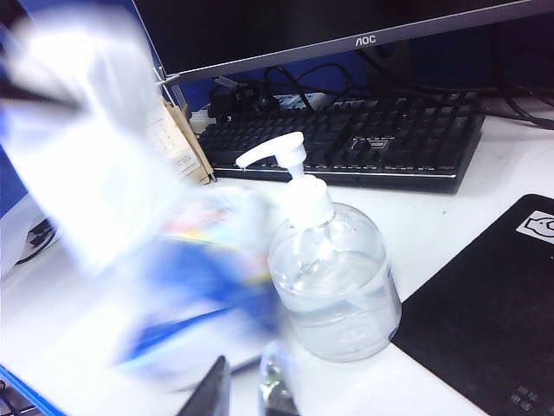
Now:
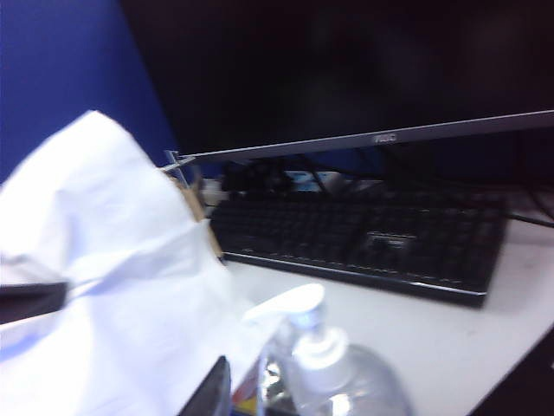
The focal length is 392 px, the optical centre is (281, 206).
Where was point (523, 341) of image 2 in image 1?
[490, 214]
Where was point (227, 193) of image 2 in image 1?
[213, 119]
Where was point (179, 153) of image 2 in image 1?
[165, 71]
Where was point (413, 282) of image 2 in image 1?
[391, 174]
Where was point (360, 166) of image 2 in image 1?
[345, 86]
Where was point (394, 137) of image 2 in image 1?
[373, 38]
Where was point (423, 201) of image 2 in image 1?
[404, 105]
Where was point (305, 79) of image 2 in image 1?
out of view
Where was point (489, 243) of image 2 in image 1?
[463, 133]
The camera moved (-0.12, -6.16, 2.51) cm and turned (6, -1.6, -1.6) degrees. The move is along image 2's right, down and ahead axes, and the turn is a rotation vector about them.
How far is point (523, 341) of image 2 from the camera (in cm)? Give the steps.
Match in image 1: (490, 214)
Lens distortion: small
Without the rotation = (490, 214) rotated by (-6, 1.6, 1.6) degrees = (505, 262)
Disparity in y = 262 - 341 = -79 px
Pixels from centre = 262 - 206 = 56 px
Depth = (focal length * move down - pixels from centre * move ahead) / disparity = (392 * (-6.16) - 56 * 2.51) / (-79) = (-2414.72 - 140.56) / (-79) = -2555.28 / (-79) = 32.3 cm
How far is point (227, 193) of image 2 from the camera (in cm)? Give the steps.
Match in image 1: (213, 119)
Lens distortion: small
Without the rotation = (213, 119) rotated by (-6, 1.6, 1.6) degrees = (227, 160)
Disparity in y = 160 - 193 = -33 px
Pixels from centre = 160 - 206 = -46 px
Depth = (focal length * move down - pixels from centre * move ahead) / disparity = (392 * (-6.16) - (-46) * 2.51) / (-33) = (-2414.72 - (-115.46)) / (-33) = -2299.26 / (-33) = 69.7 cm
